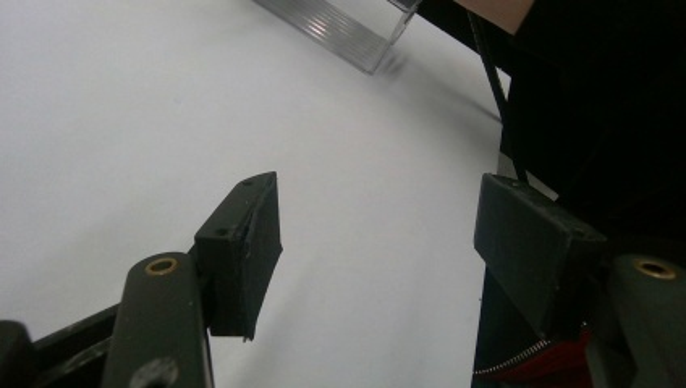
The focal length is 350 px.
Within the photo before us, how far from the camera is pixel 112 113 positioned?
0.209 meters

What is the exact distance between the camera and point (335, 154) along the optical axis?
269mm

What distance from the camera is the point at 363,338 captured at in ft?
0.633

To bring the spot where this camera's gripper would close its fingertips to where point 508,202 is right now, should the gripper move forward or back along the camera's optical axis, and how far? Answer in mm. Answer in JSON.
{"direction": "back", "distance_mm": 19}

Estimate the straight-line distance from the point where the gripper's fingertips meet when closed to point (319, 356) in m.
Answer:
0.106

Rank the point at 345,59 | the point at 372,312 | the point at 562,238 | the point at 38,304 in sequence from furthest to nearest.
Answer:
the point at 345,59 > the point at 372,312 > the point at 38,304 > the point at 562,238

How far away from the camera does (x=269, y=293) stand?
186 millimetres

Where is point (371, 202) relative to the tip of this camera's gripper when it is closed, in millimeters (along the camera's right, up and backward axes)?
(11, -4, -144)

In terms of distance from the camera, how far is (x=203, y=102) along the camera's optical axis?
24.4 centimetres

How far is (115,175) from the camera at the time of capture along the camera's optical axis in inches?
7.41

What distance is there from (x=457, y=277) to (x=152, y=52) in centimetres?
27.2

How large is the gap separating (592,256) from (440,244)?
0.192 metres

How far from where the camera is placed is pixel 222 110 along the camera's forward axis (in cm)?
24.8

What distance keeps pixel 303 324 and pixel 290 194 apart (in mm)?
83

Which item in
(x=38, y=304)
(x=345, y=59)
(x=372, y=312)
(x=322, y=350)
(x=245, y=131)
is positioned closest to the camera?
(x=38, y=304)

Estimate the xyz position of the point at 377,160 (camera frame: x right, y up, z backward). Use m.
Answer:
(0.028, 0.027, -0.286)

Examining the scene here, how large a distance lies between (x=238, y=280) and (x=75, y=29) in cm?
26.0

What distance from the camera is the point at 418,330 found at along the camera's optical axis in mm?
210

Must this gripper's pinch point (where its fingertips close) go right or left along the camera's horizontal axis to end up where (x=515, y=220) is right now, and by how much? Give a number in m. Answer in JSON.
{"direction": "right", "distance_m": 0.034}

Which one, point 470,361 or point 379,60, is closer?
point 470,361

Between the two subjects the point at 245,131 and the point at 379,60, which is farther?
the point at 379,60

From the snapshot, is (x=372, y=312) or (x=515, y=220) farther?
(x=372, y=312)

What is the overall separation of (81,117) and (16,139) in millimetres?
32

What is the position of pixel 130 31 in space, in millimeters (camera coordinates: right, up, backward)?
(-156, 119, -255)

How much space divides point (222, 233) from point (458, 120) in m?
0.351

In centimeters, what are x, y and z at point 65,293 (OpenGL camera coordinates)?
(-11.9, -4.2, -14.9)

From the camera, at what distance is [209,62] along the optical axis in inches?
10.64
